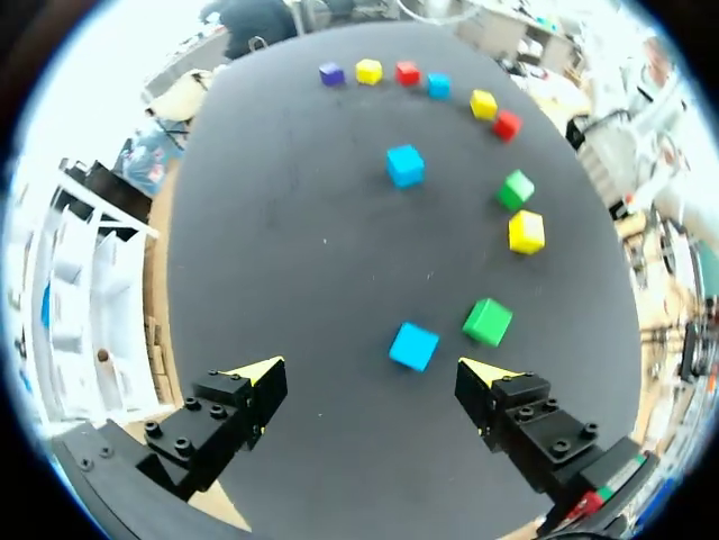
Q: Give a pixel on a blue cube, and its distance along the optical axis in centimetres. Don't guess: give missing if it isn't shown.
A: (413, 347), 18.2 centimetres
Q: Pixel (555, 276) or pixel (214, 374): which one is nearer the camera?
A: Pixel (214, 374), I think.
